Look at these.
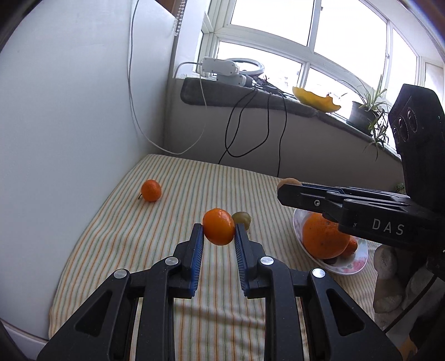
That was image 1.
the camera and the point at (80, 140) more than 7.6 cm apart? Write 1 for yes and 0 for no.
1

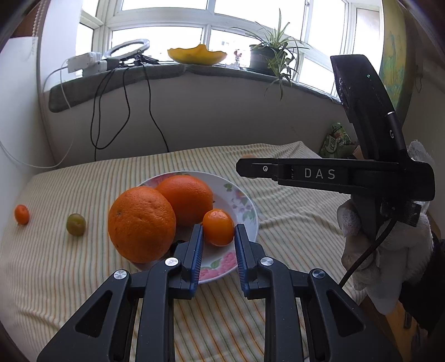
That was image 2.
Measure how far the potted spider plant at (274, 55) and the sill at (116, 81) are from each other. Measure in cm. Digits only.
45.6

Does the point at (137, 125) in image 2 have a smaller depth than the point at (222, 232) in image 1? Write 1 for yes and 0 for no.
0

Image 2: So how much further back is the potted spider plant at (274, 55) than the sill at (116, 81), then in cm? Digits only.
6.9

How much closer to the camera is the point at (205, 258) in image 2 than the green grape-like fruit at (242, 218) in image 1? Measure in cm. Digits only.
7.6

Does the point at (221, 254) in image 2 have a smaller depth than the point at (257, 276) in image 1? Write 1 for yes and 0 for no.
0

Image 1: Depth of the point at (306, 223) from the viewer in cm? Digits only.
21.4

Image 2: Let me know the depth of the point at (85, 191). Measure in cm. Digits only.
24.1

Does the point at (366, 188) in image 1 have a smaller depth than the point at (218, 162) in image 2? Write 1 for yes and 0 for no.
0

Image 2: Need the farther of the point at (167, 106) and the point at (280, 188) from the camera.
point at (167, 106)

